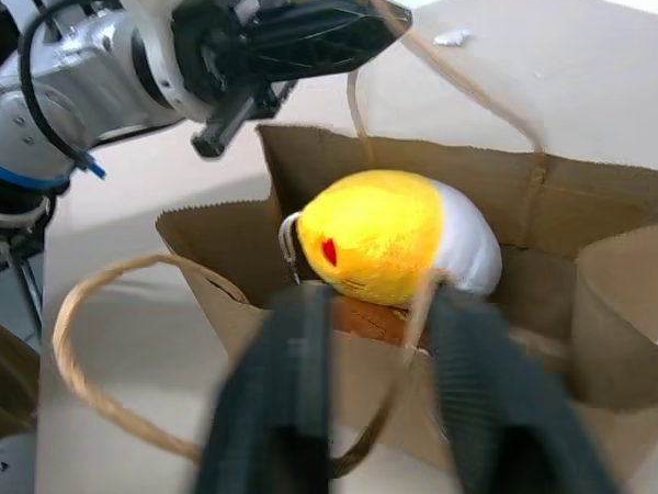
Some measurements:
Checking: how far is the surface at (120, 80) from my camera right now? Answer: About 225 mm.
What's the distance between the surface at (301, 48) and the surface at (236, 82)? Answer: About 34 mm.
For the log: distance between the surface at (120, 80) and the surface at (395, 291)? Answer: About 178 mm.
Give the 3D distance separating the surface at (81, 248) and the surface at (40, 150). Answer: About 156 mm.
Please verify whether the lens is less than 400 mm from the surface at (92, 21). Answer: Yes.
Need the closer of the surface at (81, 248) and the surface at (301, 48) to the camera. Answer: The surface at (301, 48).
